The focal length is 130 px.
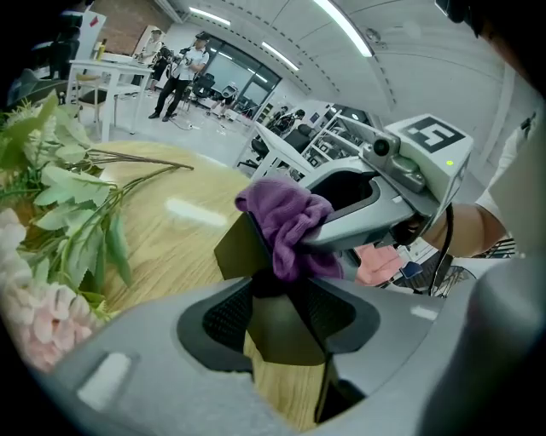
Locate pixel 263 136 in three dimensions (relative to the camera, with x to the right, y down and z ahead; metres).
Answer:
(-0.097, -0.686, 1.055)

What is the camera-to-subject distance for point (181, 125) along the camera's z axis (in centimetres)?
183.9

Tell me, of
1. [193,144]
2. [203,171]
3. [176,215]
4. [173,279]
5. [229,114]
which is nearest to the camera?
[173,279]

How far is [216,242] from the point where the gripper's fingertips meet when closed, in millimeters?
109

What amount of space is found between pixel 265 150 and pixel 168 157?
1.746 meters

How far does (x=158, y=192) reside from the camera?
0.148 meters

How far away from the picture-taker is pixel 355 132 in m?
2.280

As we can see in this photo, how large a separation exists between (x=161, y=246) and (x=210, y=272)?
0.213ft

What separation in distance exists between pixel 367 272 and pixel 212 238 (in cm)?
191.2

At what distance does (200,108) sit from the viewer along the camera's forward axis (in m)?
3.366

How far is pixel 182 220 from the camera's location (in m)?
0.154

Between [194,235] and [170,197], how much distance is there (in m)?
0.072

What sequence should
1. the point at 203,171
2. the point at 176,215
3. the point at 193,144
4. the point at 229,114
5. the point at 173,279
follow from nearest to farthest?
the point at 173,279 → the point at 176,215 → the point at 203,171 → the point at 193,144 → the point at 229,114

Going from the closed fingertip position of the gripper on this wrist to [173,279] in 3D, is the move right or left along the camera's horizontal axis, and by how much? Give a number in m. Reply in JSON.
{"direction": "left", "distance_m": 0.113}

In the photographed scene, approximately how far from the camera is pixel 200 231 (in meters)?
0.164

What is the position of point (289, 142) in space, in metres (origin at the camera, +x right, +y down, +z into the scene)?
(0.256, -1.162, 1.962)

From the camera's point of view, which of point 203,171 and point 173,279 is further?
point 203,171

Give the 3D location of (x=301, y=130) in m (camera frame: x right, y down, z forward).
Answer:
(0.463, -1.392, 1.938)

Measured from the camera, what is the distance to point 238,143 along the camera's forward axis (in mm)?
2908

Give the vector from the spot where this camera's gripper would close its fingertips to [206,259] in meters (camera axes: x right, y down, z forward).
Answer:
(-0.092, 0.005, 0.037)

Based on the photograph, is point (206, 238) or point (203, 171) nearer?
point (206, 238)

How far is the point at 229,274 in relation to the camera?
0.139m

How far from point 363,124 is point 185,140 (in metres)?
2.975

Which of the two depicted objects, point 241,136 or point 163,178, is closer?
point 163,178

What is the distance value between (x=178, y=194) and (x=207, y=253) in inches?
4.08

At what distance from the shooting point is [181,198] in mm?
171
